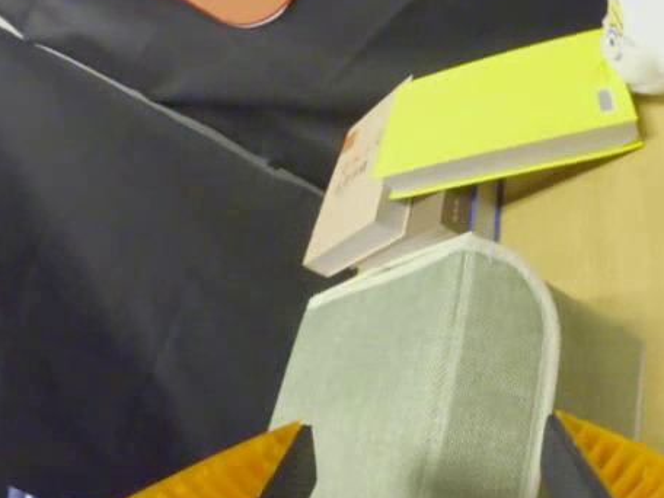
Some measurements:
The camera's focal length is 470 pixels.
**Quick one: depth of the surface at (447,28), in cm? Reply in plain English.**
It's roughly 57.5 cm from the lens.

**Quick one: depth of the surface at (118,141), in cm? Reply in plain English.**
It's roughly 94.7 cm from the lens.

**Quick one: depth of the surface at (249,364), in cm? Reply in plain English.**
It's roughly 99.6 cm from the lens.

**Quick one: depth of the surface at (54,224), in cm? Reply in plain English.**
It's roughly 89.1 cm from the lens.

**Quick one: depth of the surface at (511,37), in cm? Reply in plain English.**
It's roughly 54.3 cm from the lens.

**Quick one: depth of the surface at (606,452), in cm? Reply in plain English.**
It's roughly 10.2 cm from the lens.

